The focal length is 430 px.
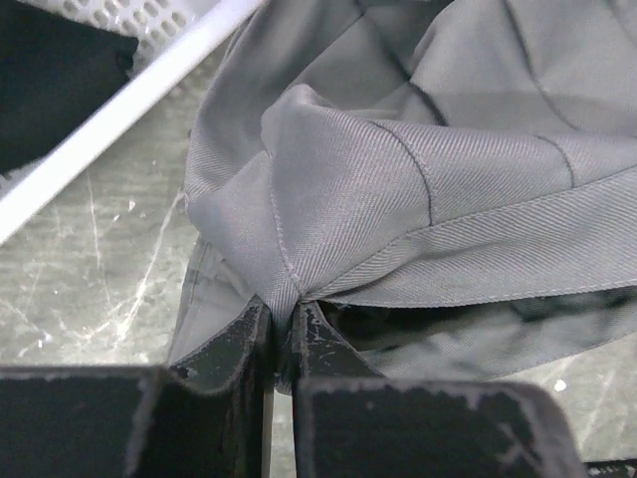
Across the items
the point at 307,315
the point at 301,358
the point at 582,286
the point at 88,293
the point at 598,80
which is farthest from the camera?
the point at 88,293

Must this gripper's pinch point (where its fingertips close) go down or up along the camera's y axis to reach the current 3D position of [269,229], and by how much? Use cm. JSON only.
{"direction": "up", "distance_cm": 2.1}

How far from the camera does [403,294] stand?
0.152 meters

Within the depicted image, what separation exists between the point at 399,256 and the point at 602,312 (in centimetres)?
14.2

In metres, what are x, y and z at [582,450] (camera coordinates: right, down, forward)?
(0.242, 0.194, 0.395)

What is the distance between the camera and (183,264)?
11.93 inches

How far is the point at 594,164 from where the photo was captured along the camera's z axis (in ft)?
0.500

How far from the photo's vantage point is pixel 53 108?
220 millimetres

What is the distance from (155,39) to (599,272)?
288 millimetres

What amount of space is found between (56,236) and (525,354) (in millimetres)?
293

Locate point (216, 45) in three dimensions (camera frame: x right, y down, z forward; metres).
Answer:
(-0.049, -0.093, 0.204)

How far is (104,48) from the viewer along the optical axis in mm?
229

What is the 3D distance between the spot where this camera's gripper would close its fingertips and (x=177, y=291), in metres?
0.179

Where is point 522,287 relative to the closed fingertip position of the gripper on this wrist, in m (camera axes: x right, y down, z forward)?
(0.085, -0.001, 0.010)

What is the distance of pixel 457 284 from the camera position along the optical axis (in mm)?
157

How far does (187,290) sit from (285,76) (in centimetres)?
16.0

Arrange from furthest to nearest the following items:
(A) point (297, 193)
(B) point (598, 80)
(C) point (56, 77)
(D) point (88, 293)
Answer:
(D) point (88, 293), (C) point (56, 77), (B) point (598, 80), (A) point (297, 193)

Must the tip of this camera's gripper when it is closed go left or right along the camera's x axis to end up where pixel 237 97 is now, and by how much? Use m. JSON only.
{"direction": "left", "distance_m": 0.028}

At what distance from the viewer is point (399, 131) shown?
13.3 cm

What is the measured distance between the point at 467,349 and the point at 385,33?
165 mm

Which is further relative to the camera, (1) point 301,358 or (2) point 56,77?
(2) point 56,77

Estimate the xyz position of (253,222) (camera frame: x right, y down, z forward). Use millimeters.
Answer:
(-22, -5, 141)

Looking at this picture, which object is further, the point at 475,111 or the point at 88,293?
the point at 88,293

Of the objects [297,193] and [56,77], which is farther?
[56,77]

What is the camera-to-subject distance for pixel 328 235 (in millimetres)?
128

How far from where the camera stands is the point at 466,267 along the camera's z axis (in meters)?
0.157

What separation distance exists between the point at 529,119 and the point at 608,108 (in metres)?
0.035
